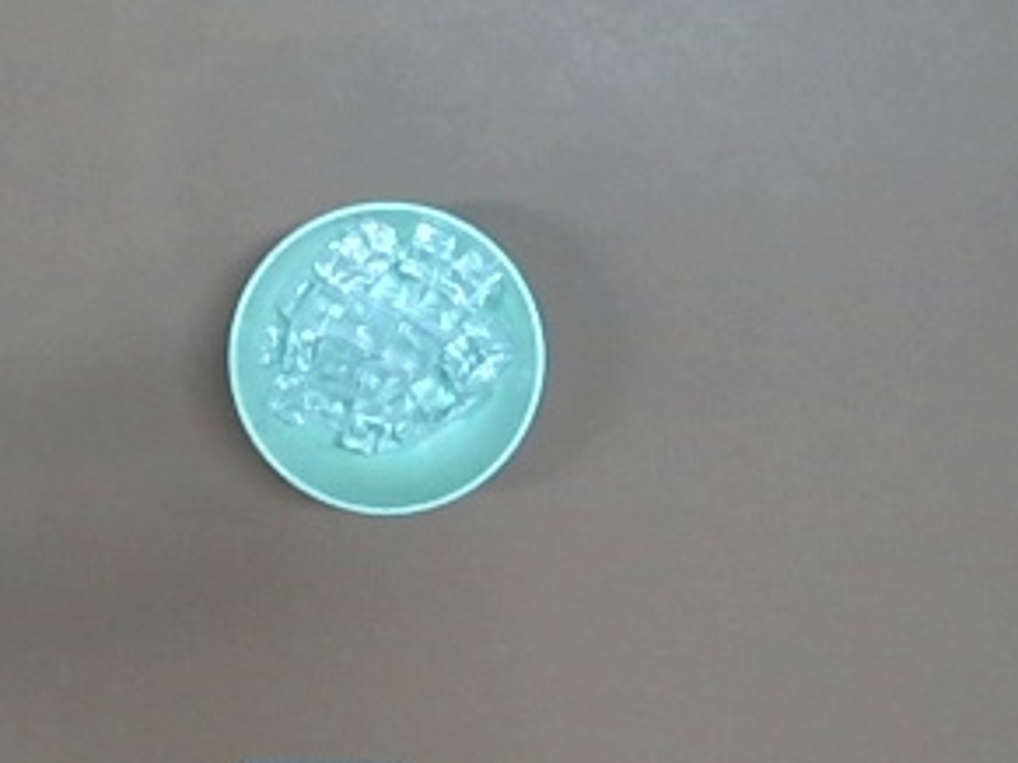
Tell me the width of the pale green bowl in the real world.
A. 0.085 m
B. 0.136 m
B
